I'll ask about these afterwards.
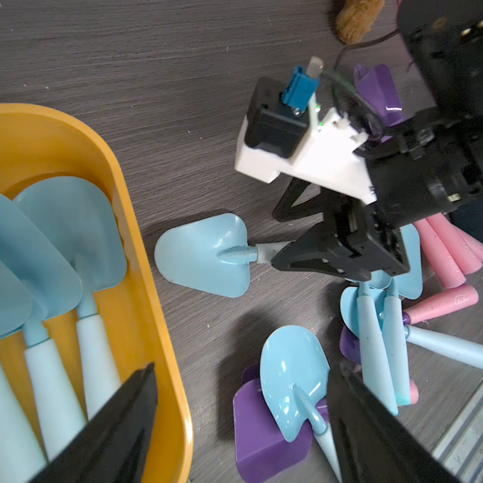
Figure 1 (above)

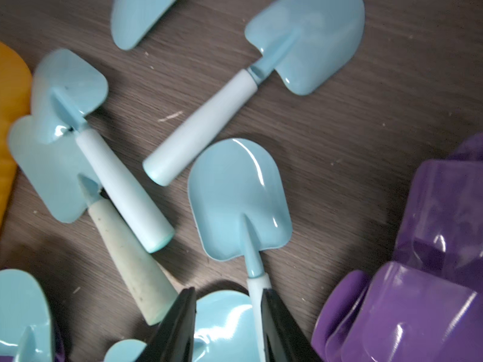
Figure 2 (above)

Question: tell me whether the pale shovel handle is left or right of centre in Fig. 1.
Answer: left

